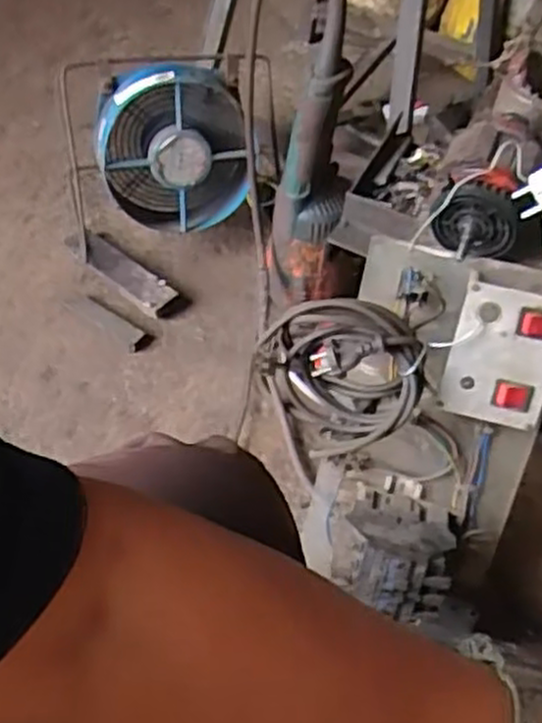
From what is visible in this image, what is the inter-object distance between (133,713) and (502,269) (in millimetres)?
516

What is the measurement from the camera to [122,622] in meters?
0.265

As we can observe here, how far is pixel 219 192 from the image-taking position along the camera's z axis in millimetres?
1067

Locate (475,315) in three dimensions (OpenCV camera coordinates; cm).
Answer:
(17.3, -3.9, 66.2)

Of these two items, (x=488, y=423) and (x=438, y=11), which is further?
(x=438, y=11)

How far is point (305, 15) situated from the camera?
1.381m

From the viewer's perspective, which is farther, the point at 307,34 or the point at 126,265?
the point at 307,34

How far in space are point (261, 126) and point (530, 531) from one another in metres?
0.668

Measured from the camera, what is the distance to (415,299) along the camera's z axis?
2.244 ft

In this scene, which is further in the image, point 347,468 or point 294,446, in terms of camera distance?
point 294,446

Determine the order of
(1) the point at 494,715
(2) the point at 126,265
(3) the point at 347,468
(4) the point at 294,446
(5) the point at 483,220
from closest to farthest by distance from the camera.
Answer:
(1) the point at 494,715, (5) the point at 483,220, (3) the point at 347,468, (4) the point at 294,446, (2) the point at 126,265

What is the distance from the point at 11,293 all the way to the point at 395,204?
529mm

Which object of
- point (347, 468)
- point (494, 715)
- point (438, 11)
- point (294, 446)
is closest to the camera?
point (494, 715)

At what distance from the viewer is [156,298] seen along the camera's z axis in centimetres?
101.1

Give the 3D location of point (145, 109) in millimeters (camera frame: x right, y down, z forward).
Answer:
(-162, -327, 1004)

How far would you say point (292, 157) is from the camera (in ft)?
2.760

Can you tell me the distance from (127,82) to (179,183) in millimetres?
137

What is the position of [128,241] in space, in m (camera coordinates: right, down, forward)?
(-0.203, -0.171, 1.101)

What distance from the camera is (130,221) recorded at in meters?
1.094

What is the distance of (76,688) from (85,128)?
1.057m

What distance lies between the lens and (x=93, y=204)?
3.757ft

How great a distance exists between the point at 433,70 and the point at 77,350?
820mm

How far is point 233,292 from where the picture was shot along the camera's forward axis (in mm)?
1061
